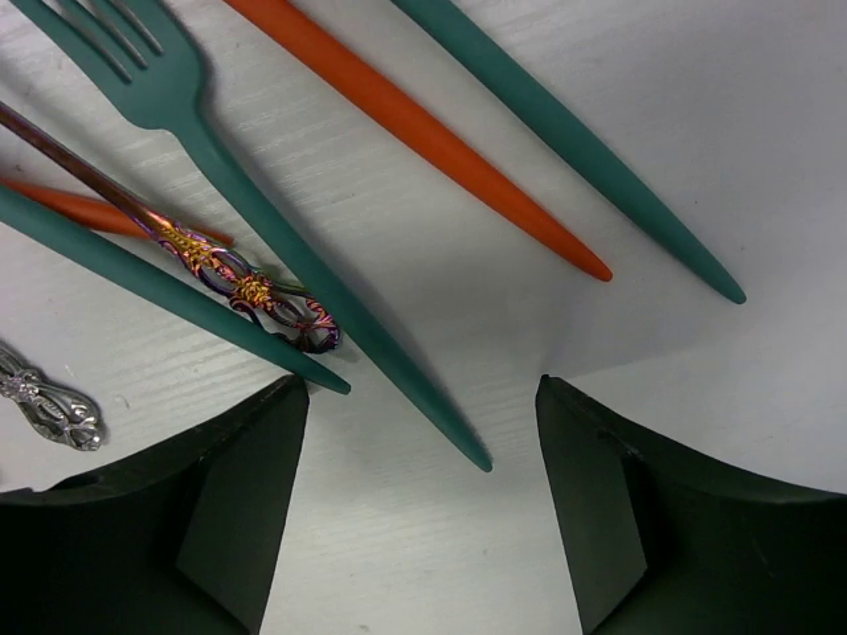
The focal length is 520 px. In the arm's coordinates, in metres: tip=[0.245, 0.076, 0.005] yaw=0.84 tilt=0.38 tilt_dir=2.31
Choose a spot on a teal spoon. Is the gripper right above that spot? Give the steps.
Teal spoon: pixel (557, 126)
Where the gripper would land: (419, 388)
Gap right in the image ≈ 0.033 m
Gap up in the image ≈ 0.071 m
Image right, in the arm's axes = (cos(yaw), sin(yaw)) = (cos(0.84), sin(0.84)) = (0.667, 0.745)
Image up, in the arm's axes = (-sin(yaw), cos(yaw)) = (-0.745, 0.667)
Move = gap right × image right + gap up × image up = 0.033 × (0.667, 0.745) + 0.071 × (-0.745, 0.667) = (-0.031, 0.072) m
Target = tip + move = (0.245, 0.076) + (-0.031, 0.072) = (0.214, 0.148) m
Length of the move = √((-0.031)² + 0.072²) = 0.078 m
Lined up (within 0.02 m)? 0.078 ≥ 0.02, so no
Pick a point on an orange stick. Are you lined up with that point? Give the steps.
Orange stick: pixel (346, 72)
Where the gripper would land: (419, 388)
Gap right in the image ≈ -0.014 m
Gap up in the image ≈ 0.083 m
Image right, in the arm's axes = (cos(yaw), sin(yaw)) = (cos(0.84), sin(0.84)) = (0.667, 0.745)
Image up, in the arm's axes = (-sin(yaw), cos(yaw)) = (-0.745, 0.667)
Move = gap right × image right + gap up × image up = -0.014 × (0.667, 0.745) + 0.083 × (-0.745, 0.667) = (-0.071, 0.045) m
Target = tip + move = (0.245, 0.076) + (-0.071, 0.045) = (0.174, 0.121) m
Length of the move = √((-0.071)² + 0.045²) = 0.084 m
Lined up (within 0.02 m)? 0.084 ≥ 0.02, so no
